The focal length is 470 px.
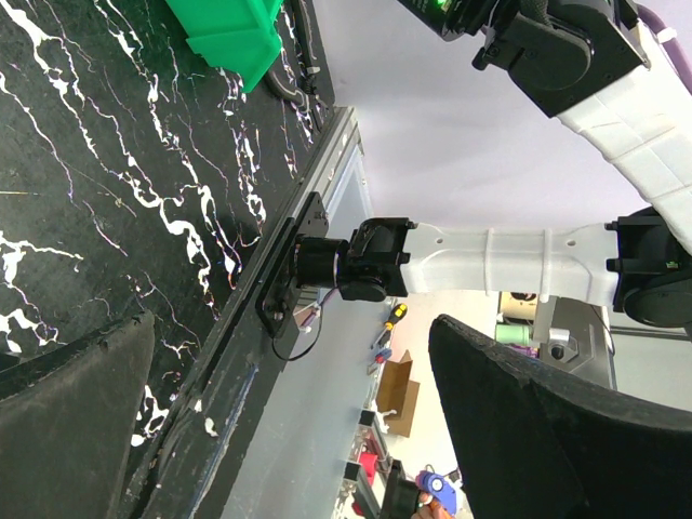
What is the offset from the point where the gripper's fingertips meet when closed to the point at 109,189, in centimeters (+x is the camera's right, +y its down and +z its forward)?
(-14.3, -6.7, 15.5)

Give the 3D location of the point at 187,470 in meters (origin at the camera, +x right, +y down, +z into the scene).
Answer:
(-0.145, 0.194, 0.412)

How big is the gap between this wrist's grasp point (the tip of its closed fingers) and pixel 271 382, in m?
0.43

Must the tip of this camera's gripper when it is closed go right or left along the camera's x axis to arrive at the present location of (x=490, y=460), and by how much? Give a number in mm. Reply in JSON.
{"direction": "right", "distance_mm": 50}

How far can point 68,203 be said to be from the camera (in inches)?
10.77

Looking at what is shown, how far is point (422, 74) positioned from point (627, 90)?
0.41 meters

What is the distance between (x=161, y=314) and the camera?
1.189 feet

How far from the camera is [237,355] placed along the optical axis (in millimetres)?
478

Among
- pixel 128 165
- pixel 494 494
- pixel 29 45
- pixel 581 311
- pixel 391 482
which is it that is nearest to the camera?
pixel 494 494

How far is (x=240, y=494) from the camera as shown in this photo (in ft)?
1.63

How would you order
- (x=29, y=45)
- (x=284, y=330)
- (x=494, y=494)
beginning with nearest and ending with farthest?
(x=494, y=494) → (x=29, y=45) → (x=284, y=330)

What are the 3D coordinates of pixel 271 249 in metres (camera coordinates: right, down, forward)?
(-0.086, -0.012, 0.529)

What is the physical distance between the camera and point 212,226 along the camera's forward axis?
420 millimetres

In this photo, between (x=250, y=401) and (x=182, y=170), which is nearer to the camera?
(x=182, y=170)

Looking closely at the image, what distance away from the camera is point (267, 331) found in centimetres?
53.4

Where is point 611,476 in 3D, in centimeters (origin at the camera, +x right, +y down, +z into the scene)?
(3.6, 3.0, 6.7)

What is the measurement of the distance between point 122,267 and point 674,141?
37.8 centimetres

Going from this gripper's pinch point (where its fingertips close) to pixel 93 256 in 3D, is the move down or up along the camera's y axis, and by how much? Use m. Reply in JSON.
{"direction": "up", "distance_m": 0.021}

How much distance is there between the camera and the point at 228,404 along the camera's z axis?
0.47m

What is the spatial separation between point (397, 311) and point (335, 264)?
567mm

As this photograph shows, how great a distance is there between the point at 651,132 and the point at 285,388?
1.495 ft

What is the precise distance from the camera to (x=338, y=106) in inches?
28.95

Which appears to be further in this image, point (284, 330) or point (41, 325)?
point (284, 330)

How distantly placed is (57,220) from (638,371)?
3176mm

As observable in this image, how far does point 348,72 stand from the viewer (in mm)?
688

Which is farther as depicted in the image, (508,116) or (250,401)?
(508,116)

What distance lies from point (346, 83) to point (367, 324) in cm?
44.5
